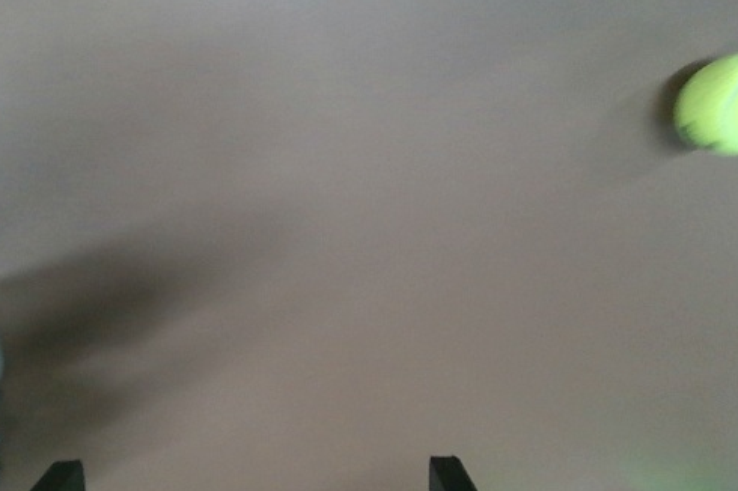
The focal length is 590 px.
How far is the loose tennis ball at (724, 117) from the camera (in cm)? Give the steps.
True size ≈ 6.6 cm
Edge pixels: (724, 56), (724, 154)
Apparent size = 154 - 56 = 98 px
Distance from the camera = focal length · true size / apparent size = 590 · 6.6 / 98 = 39.7 cm
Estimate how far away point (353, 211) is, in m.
0.43
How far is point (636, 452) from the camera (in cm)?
58.3
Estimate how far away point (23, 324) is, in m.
0.42
